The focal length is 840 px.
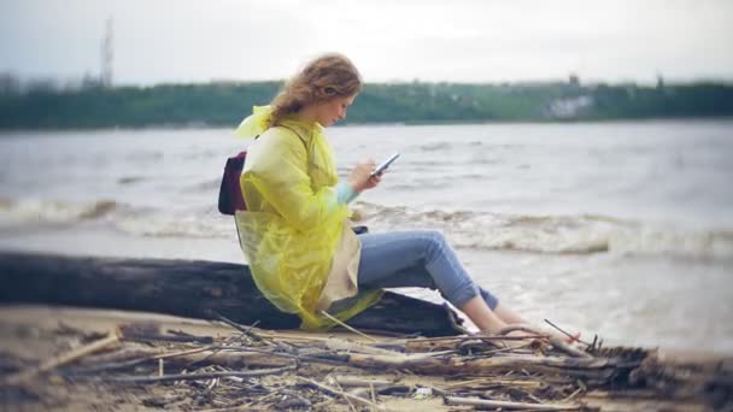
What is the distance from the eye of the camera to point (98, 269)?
2855mm

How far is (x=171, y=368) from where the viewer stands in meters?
2.68

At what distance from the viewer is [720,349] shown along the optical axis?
2930 mm

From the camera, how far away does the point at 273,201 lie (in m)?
2.80

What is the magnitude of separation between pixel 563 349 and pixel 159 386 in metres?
1.26

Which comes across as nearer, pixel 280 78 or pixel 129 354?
pixel 129 354

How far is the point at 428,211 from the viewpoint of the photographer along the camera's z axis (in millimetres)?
3682

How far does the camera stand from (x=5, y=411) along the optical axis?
1812mm

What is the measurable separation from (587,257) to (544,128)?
3.42ft

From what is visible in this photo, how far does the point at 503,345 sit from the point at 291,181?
2.91 feet

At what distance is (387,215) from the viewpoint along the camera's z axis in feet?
12.0

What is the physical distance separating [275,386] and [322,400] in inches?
6.9

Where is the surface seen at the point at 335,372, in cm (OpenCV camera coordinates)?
(-10, 53, 265)

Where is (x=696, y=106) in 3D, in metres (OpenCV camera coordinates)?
(1.17, -0.35, 3.00)

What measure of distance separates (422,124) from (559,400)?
4.44ft

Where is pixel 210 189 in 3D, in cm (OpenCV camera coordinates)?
(-69, -7, 371)

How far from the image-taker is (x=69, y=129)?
2.43 m

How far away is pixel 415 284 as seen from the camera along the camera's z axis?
3096mm

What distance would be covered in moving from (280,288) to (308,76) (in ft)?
2.46

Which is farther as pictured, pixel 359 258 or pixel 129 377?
pixel 359 258

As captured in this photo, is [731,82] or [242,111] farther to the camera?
[242,111]
